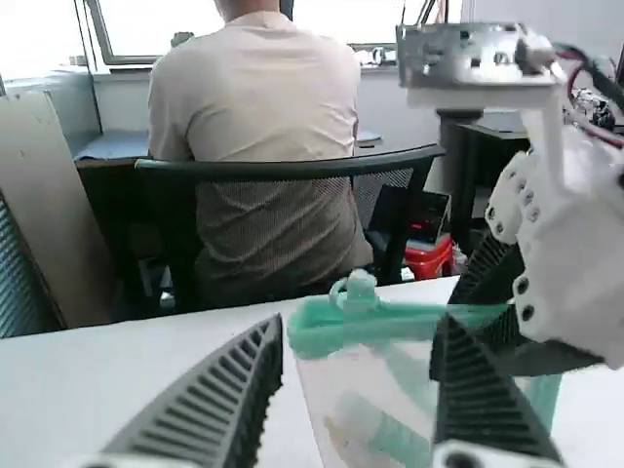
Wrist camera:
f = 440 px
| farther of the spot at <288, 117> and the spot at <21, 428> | spot at <288, 117> |
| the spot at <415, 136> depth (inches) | 93.4 |
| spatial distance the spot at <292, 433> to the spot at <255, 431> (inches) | 11.7 |
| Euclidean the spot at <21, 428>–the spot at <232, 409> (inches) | 14.5 |
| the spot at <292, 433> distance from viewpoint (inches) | 14.4 |
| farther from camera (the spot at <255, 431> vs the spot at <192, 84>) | spot at <192, 84> |
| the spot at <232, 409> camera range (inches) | 3.5 |
